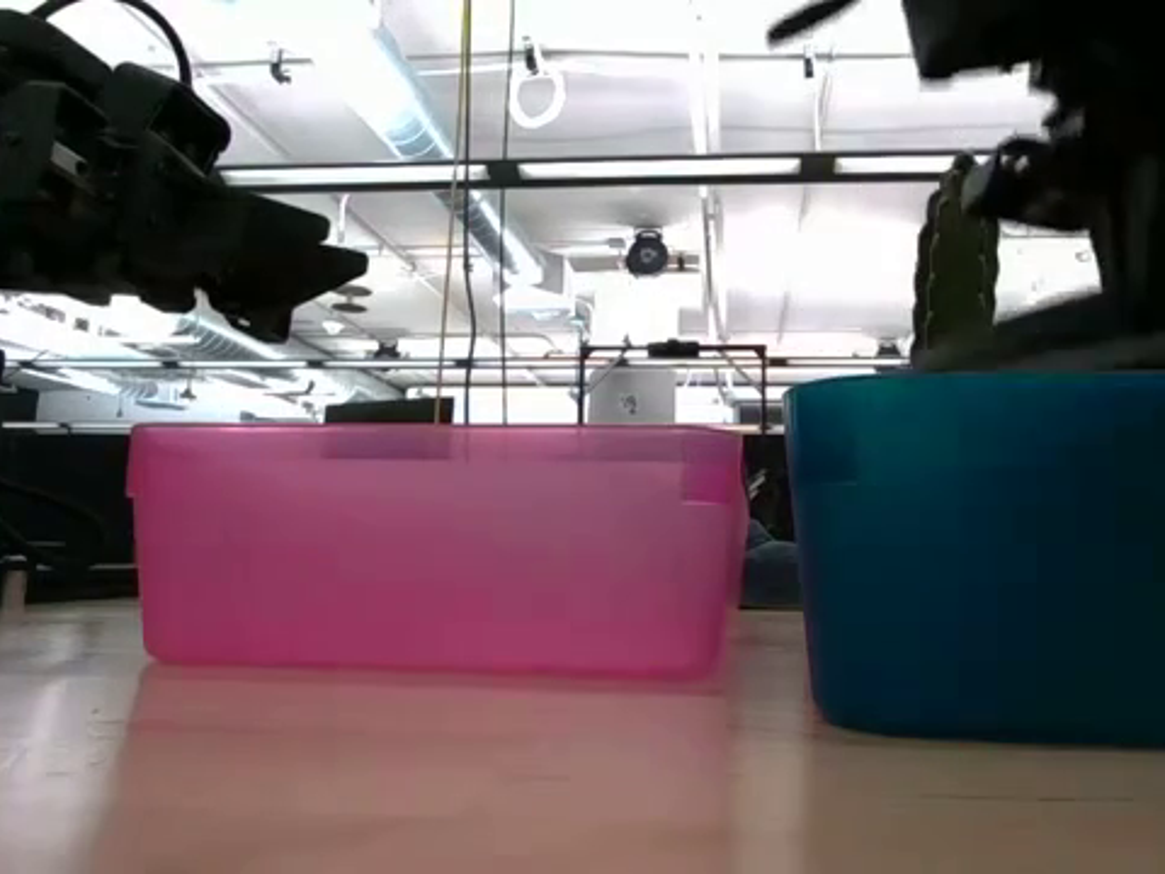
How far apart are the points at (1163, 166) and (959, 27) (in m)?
0.071
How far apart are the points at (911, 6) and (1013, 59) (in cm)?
4.1
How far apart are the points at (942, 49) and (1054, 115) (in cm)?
5.1
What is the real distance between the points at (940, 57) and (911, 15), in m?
0.016
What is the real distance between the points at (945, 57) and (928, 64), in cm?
0.7
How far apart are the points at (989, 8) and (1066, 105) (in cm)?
5.3
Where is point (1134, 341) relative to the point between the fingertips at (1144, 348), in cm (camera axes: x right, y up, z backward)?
-0.5, 0.2, 0.3
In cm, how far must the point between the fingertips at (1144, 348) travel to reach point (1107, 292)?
2.1
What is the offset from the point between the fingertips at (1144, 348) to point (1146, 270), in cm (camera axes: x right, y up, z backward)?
-0.4, 2.2, 0.8
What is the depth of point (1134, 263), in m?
0.234
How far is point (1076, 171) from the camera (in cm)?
25.3
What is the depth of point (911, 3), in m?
0.251
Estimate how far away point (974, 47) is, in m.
0.251
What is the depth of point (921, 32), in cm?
24.9
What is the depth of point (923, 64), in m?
0.251
